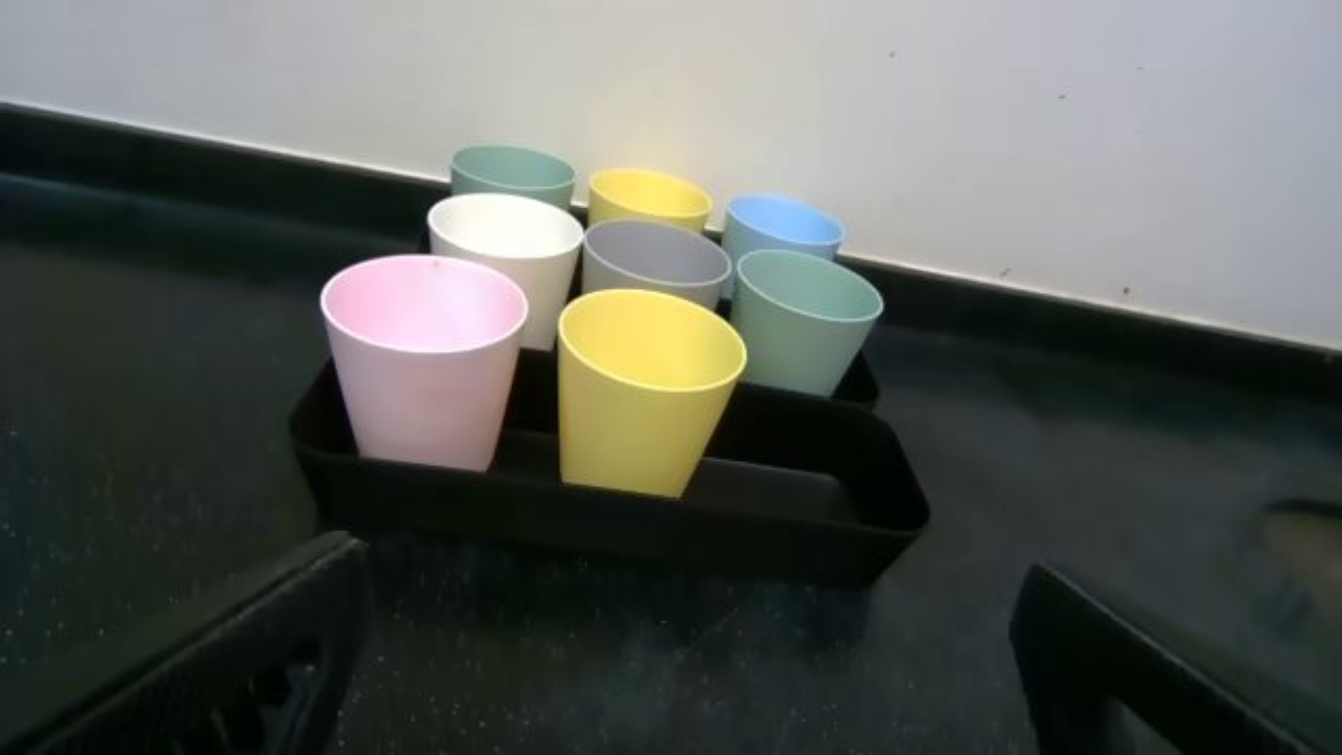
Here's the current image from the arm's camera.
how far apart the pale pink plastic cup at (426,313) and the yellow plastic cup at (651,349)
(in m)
0.100 metres

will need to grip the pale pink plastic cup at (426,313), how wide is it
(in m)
0.066 metres

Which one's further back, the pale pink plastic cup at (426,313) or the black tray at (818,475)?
The black tray

